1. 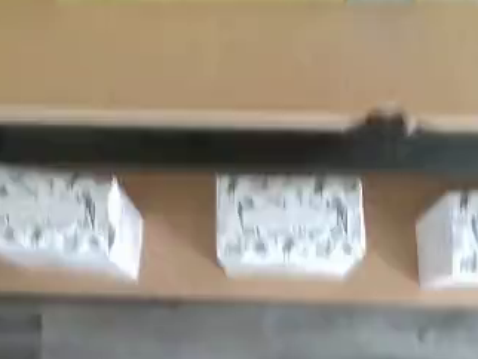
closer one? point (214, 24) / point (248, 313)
point (214, 24)
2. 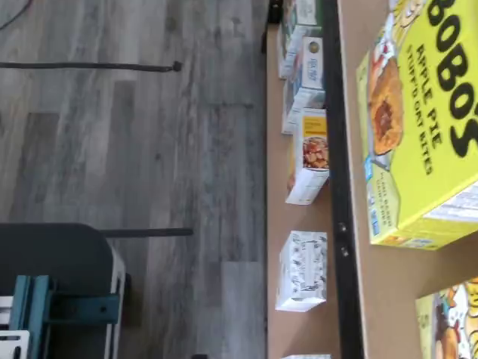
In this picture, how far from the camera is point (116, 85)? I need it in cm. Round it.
123
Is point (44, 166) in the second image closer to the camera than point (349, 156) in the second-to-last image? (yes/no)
no
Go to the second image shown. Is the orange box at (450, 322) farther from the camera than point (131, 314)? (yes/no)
no
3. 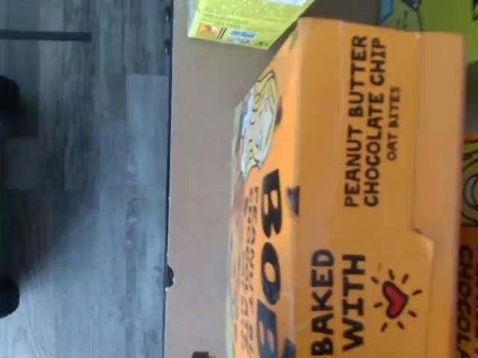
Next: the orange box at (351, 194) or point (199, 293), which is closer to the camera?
orange box at (351, 194)
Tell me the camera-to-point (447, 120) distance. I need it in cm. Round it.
13
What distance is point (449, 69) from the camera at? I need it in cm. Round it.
13
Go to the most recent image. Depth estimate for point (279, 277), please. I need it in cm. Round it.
13
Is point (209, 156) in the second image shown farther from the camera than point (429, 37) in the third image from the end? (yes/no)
yes
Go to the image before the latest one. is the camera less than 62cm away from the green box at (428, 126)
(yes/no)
yes
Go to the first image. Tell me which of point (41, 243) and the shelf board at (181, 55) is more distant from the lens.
point (41, 243)
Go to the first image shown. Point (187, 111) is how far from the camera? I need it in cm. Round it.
27
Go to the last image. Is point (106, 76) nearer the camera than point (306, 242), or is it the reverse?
point (306, 242)
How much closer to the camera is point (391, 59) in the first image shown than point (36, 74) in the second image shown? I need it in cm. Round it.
97
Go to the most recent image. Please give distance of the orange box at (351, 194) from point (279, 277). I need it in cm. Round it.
3
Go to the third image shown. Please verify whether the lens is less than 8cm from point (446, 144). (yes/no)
no
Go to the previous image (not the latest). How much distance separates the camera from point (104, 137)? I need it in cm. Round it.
117
